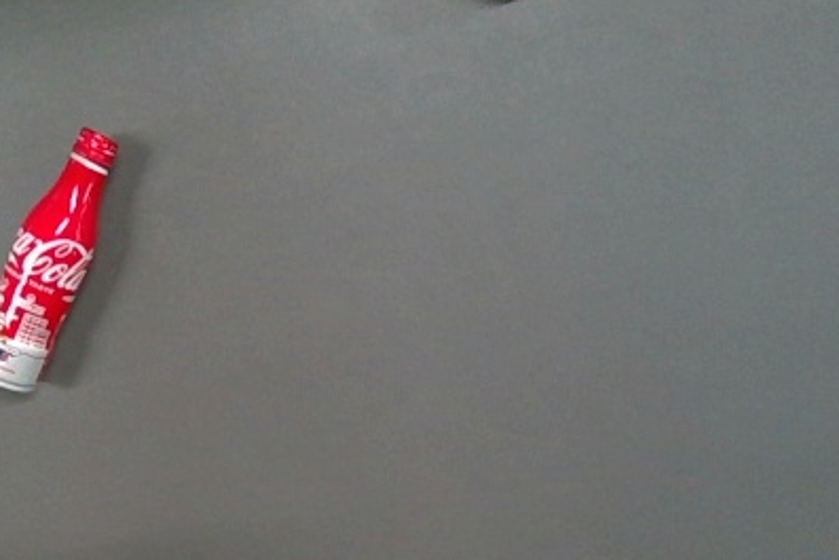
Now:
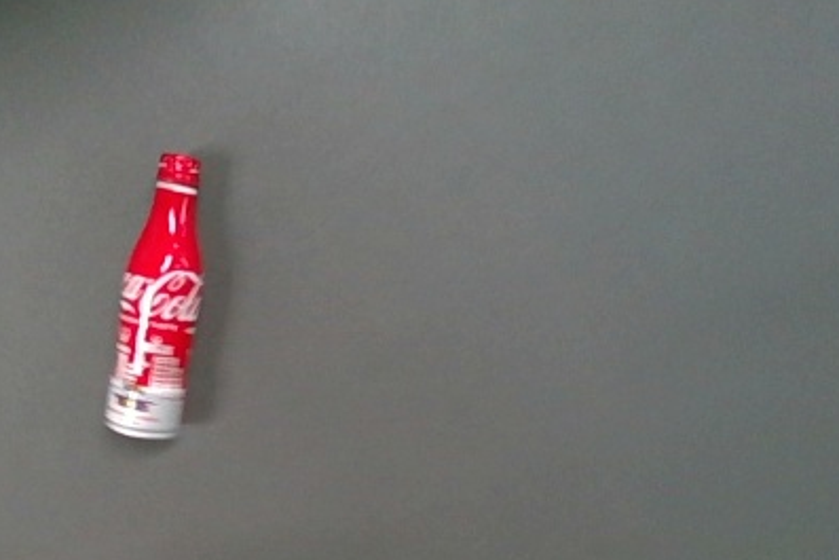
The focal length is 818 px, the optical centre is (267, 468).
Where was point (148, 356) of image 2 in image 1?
[19, 310]
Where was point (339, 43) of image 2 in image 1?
[277, 76]
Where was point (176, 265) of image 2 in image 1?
[68, 234]
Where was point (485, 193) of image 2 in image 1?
[374, 252]
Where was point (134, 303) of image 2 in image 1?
[19, 258]
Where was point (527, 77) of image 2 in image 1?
[438, 160]
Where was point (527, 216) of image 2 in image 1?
[406, 285]
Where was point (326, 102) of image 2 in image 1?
[252, 126]
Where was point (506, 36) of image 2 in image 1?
[428, 118]
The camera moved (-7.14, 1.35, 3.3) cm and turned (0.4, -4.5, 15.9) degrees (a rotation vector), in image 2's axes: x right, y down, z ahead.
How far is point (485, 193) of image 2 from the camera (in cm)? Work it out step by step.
Match in image 1: (374, 252)
Lens distortion: small
Corrected for the turn = (374, 252) rotated by (-0.4, 4.5, -15.9) degrees = (376, 226)
Disparity in x = 376 - 485 = -109 px
Pixels from centre = 376 - 267 = 109 px
Depth = (focal length × move right - pixels from centre × move ahead) / disparity = (818 × (-7.14) - 109 × 3.3) / (-109) = (-5840.52 - 359.7) / (-109) = -6200.22 / (-109) = 56.9 cm
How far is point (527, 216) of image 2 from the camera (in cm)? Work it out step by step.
Match in image 1: (406, 285)
Lens distortion: small
Corrected for the turn = (406, 285) rotated by (-0.4, 4.5, -15.9) degrees = (416, 248)
Disparity in x = 416 - 527 = -111 px
Pixels from centre = 416 - 267 = 149 px
Depth = (focal length × move right - pixels from centre × move ahead) / disparity = (818 × (-7.14) - 149 × 3.3) / (-111) = (-5840.52 - 491.7) / (-111) = -6332.22 / (-111) = 57.0 cm
